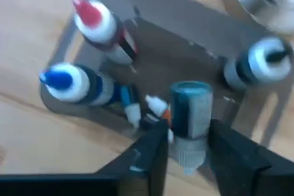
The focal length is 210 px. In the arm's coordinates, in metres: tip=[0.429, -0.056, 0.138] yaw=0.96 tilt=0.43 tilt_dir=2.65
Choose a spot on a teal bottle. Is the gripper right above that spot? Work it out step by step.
Teal bottle: pixel (191, 108)
Going straight down, the gripper lands at: (192, 131)
Offset right in the image ≈ -0.002 m
Offset up in the image ≈ 0.012 m
Image right, in the arm's axes = (cos(yaw), sin(yaw)) = (cos(0.96), sin(0.96)) = (0.574, 0.819)
Image up, in the arm's axes = (-sin(yaw), cos(yaw)) = (-0.819, 0.574)
Move = offset right · image right + offset up · image up = -0.002 · (0.574, 0.819) + 0.012 · (-0.819, 0.574) = (-0.011, 0.005) m
Target = tip + move = (0.429, -0.056) + (-0.011, 0.005) = (0.418, -0.051) m
Distance to move = √((-0.011)² + 0.005²) = 0.012 m
Lined up (within 0.02 m)? 0.012 < 0.02, so yes
